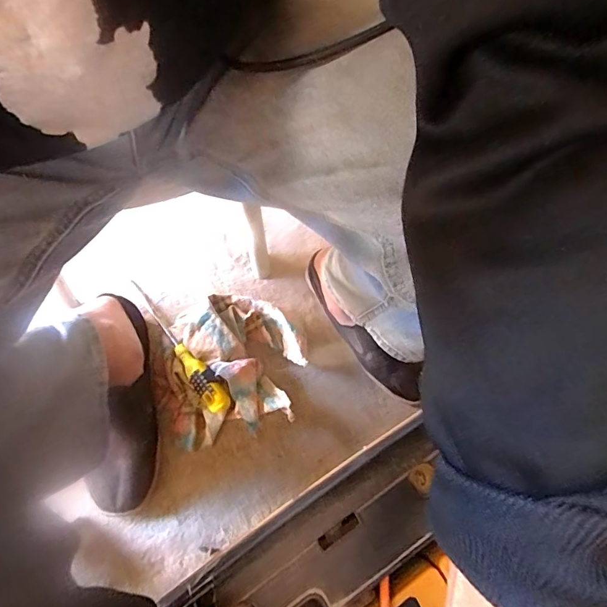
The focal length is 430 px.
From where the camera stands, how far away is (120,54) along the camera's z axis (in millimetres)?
187

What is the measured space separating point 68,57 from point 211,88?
0.512 ft

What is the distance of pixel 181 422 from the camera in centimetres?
56.0

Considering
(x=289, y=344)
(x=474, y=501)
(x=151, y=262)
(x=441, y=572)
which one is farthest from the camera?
(x=151, y=262)

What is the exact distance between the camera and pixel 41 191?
322 millimetres

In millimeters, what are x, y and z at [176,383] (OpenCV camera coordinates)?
(-161, 100, 558)

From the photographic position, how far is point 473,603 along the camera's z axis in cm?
15.1

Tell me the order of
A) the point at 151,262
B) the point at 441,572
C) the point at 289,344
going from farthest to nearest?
the point at 151,262 > the point at 289,344 > the point at 441,572

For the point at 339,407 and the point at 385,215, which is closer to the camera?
the point at 385,215

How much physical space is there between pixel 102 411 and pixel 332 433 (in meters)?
0.281

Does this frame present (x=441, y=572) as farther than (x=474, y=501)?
Yes

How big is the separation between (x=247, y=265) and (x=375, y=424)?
0.299 metres

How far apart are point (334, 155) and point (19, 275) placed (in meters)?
0.227

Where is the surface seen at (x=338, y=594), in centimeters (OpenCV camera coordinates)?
(2.0, 16.5, 25.0)

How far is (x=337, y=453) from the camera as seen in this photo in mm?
569

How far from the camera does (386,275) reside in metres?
0.264

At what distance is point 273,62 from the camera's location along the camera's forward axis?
280 millimetres

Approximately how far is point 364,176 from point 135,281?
48.8cm

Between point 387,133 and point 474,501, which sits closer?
point 474,501

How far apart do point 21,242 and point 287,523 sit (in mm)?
258

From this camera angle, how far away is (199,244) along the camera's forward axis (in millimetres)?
686

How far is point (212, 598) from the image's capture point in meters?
0.245

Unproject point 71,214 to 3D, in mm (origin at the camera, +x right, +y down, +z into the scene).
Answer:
(-179, -69, 340)
